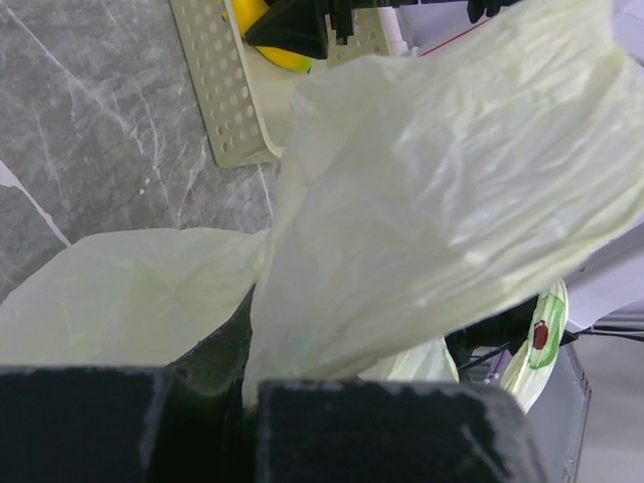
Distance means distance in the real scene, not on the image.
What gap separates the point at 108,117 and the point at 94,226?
0.286 ft

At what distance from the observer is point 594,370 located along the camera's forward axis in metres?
1.060

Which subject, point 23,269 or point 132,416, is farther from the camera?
point 23,269

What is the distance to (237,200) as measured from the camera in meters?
0.400

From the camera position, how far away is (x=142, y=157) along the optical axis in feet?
1.111

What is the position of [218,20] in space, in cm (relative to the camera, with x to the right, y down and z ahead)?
(-8.0, -17.1, 33.1)

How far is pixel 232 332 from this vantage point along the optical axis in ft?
0.319

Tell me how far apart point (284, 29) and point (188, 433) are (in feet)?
1.327

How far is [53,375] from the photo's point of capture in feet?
0.107

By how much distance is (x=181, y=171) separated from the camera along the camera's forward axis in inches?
14.29

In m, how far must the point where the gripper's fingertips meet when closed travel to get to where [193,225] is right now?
0.235

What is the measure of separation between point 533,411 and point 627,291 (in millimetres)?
431

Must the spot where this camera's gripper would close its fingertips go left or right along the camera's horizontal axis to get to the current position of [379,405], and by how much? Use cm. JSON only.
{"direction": "right", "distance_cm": 2.1}

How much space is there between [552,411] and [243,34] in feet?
2.878

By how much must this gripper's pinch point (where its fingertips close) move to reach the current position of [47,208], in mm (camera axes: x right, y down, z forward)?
(-172, -41, 136)

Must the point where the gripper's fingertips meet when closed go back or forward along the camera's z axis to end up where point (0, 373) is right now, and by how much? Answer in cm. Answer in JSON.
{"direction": "back", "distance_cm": 11.6}

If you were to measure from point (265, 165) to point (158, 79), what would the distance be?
0.411 ft

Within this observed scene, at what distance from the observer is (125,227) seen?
12.66 inches

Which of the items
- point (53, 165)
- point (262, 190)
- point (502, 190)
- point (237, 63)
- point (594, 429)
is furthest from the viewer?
point (594, 429)

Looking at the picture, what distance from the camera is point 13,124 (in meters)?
0.276

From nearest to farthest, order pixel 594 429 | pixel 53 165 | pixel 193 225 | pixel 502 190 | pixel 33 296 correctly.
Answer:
1. pixel 502 190
2. pixel 33 296
3. pixel 53 165
4. pixel 193 225
5. pixel 594 429

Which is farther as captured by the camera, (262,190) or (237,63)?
(262,190)

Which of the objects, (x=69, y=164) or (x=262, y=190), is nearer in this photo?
(x=69, y=164)

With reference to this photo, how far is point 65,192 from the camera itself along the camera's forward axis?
0.965ft

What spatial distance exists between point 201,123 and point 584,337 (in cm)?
103.4

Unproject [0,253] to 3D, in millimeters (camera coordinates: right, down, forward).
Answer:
(-206, 7, 262)

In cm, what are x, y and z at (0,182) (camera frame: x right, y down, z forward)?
(-21.0, -3.8, 26.6)
